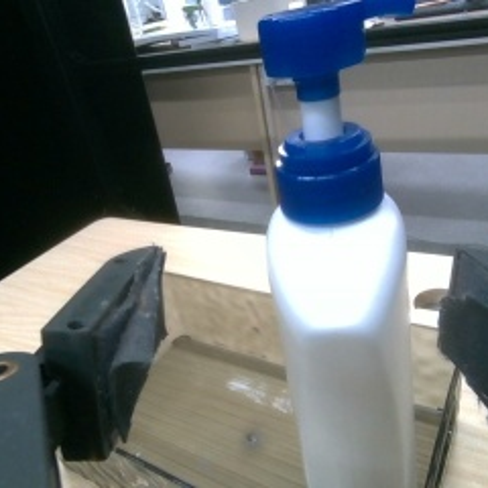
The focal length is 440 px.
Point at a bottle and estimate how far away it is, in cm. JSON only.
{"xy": [338, 249], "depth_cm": 13.9}
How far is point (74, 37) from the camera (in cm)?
137.2
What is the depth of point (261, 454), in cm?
31.3
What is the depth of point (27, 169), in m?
1.41
